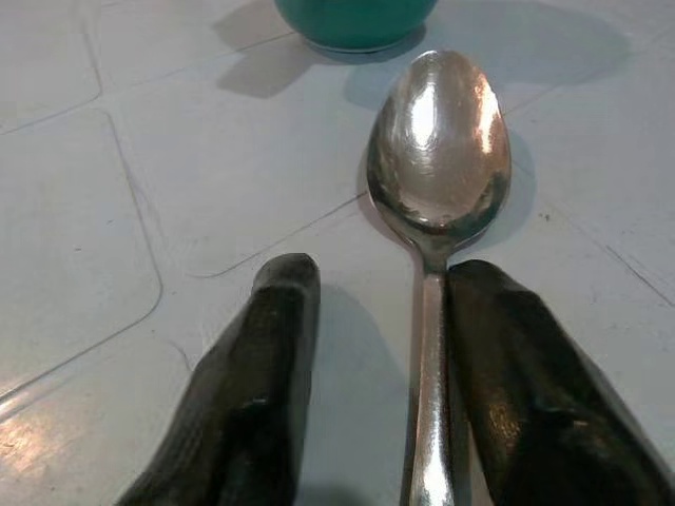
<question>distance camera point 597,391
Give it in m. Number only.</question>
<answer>0.060</answer>
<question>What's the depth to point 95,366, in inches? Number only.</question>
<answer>3.9</answer>
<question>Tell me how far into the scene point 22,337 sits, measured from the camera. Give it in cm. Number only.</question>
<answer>10.6</answer>
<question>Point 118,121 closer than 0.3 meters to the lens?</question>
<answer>Yep</answer>
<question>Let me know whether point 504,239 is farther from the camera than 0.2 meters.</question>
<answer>Nope</answer>
